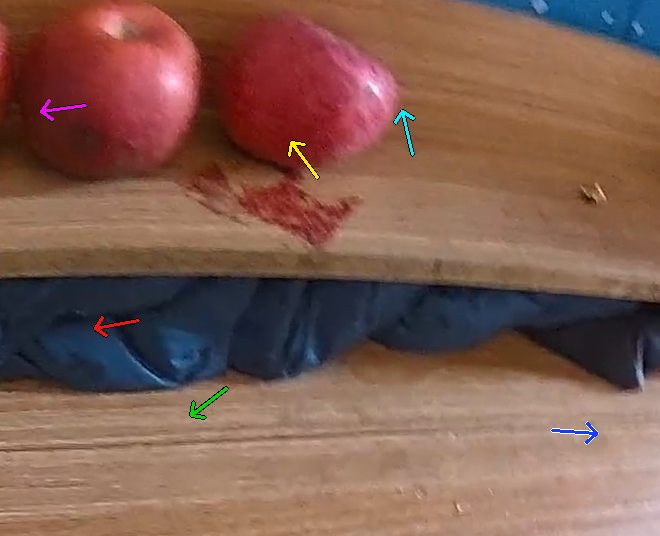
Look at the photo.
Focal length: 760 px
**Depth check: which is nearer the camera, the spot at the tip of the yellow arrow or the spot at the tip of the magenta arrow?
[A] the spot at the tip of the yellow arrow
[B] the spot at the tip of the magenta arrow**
B

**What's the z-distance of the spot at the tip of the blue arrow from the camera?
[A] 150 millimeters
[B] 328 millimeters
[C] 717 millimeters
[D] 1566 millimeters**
B

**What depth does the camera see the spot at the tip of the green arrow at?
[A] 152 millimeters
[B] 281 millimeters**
B

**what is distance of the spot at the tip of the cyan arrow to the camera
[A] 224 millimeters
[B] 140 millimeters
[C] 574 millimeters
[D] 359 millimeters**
D

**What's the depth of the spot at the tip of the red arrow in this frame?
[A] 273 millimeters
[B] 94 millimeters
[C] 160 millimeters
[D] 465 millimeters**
A

